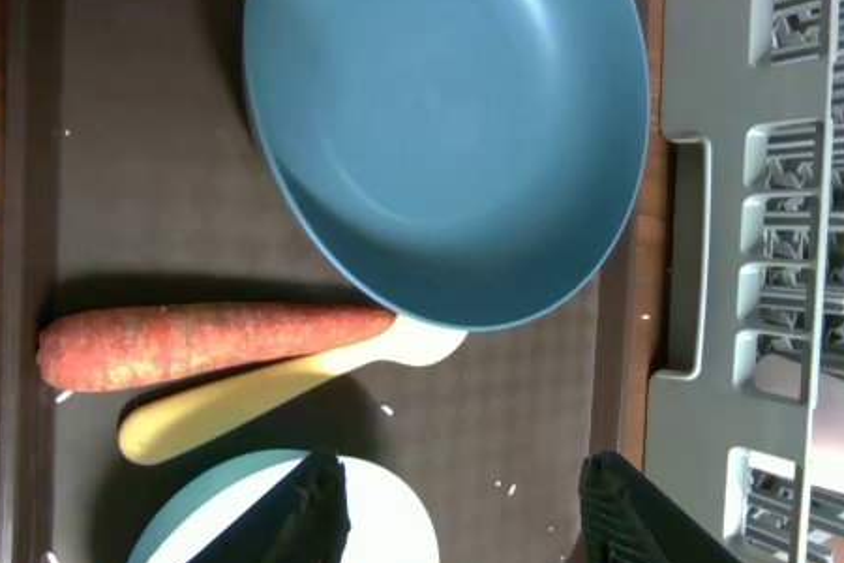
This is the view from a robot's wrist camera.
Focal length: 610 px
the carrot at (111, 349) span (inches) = 5.0
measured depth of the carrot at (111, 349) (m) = 0.190
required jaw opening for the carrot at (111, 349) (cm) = 2.3
